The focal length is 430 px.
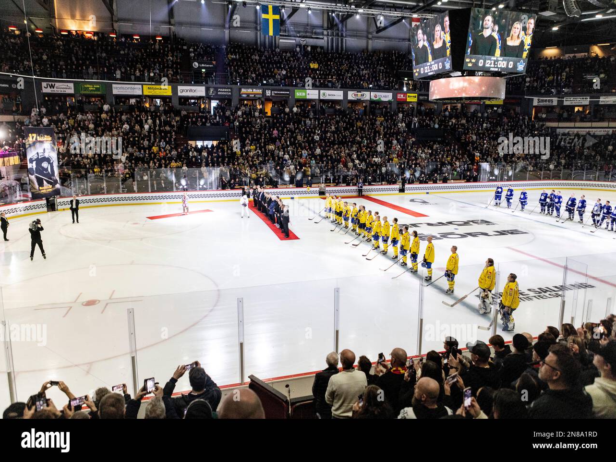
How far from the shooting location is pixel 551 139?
38.3 m

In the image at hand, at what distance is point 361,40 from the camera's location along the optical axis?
39.5 m

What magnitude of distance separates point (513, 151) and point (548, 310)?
32965 mm

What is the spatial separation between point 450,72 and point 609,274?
10.6m

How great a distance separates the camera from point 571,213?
19997mm

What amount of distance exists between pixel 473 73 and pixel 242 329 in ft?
43.2

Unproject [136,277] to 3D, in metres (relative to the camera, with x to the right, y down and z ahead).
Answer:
(-4.61, 1.26, 11.54)

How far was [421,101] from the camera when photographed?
3966 cm

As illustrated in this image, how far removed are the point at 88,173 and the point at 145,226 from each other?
296 inches

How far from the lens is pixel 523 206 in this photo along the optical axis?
22.9 m

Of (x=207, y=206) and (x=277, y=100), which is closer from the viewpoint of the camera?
(x=207, y=206)

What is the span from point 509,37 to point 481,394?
584 inches

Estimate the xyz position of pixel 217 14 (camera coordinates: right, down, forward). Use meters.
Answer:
(-7.39, -17.72, 35.18)

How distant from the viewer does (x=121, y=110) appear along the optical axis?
30.9 meters

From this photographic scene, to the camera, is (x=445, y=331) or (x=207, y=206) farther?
(x=207, y=206)

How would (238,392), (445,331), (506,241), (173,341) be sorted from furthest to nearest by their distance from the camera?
(506,241) → (445,331) → (173,341) → (238,392)

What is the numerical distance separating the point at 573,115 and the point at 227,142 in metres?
32.8

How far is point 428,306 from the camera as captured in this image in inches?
277

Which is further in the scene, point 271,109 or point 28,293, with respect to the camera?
point 271,109

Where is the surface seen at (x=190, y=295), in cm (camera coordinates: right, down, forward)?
(-164, 90, 601)

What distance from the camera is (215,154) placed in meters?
28.2

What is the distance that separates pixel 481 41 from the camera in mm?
14375

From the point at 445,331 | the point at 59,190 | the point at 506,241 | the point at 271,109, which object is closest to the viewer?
the point at 445,331
